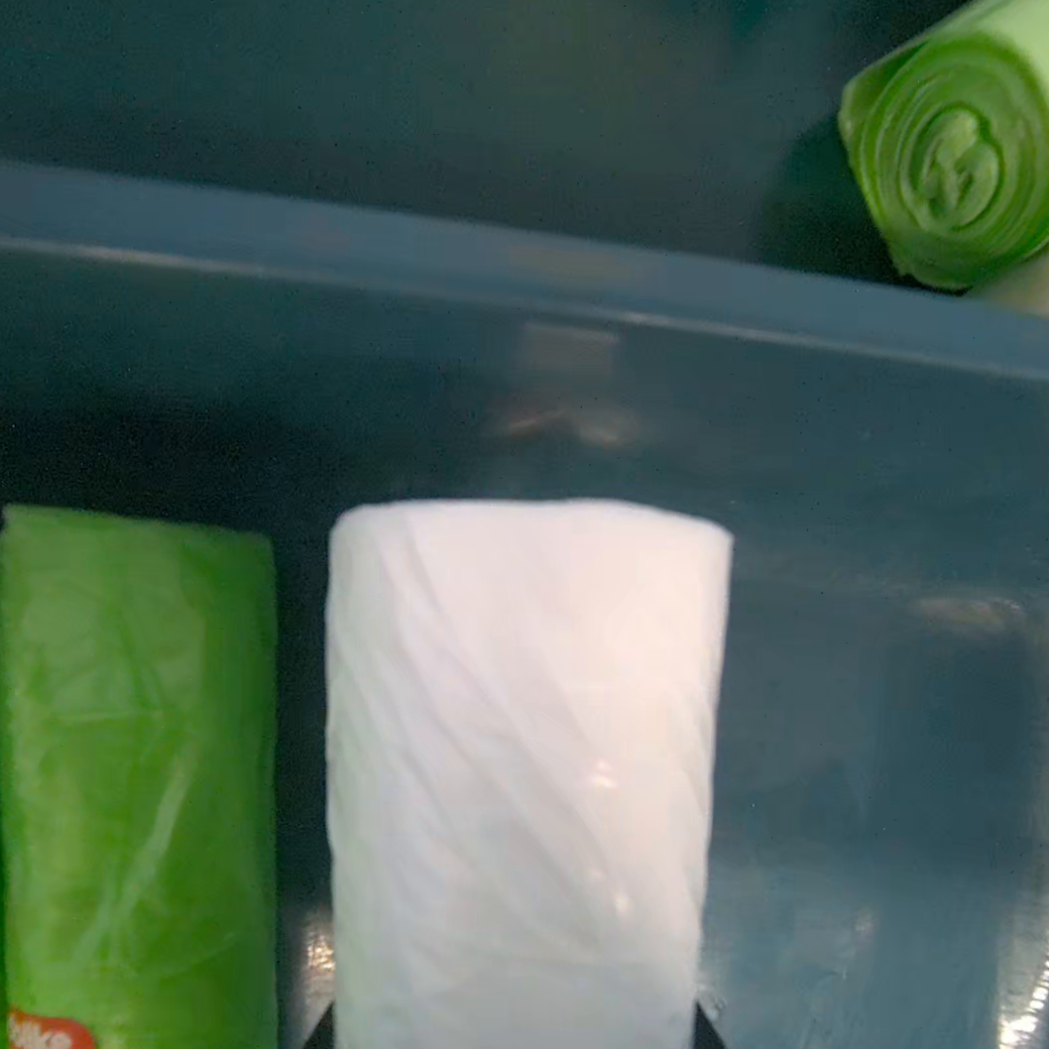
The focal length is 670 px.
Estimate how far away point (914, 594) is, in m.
0.16
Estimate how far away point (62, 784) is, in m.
0.09
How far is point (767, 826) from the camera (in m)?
0.16
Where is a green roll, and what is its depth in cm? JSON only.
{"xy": [135, 606], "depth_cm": 9.0}
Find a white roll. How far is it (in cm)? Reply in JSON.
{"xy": [524, 627], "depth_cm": 6.1}
